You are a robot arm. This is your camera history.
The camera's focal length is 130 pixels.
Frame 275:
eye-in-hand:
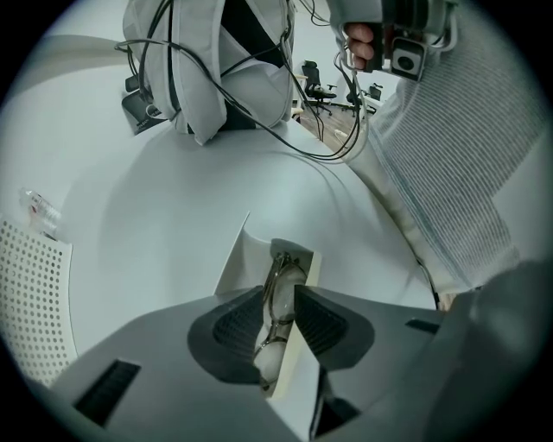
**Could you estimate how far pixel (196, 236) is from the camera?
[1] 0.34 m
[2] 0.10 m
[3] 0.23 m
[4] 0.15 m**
4

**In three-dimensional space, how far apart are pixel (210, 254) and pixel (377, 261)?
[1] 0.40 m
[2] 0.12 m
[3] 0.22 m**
3

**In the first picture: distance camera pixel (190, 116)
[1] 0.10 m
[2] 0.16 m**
2

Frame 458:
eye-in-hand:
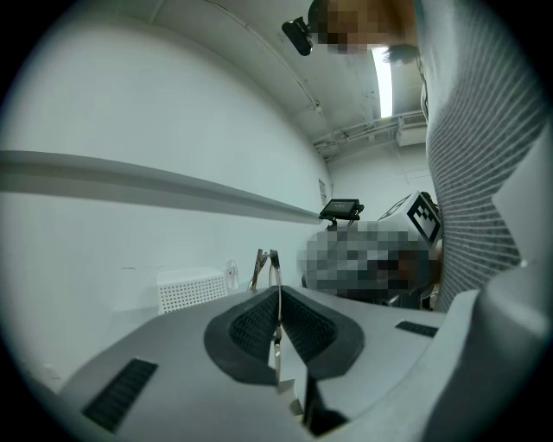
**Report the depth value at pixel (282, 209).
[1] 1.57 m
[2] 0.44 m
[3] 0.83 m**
1

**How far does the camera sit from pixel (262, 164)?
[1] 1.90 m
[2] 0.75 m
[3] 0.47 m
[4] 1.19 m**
4

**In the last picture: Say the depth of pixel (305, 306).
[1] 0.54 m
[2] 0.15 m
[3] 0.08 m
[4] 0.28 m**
3

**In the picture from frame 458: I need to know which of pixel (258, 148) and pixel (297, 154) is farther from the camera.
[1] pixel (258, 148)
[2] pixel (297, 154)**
2

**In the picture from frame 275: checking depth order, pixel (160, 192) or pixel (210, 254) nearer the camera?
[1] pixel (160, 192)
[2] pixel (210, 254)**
2

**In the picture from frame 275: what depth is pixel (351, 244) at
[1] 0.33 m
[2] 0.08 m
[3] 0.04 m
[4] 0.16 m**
4

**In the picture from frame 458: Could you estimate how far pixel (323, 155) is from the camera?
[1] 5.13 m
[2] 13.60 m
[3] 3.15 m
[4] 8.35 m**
3

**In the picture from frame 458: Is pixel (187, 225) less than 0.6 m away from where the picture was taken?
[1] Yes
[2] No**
2

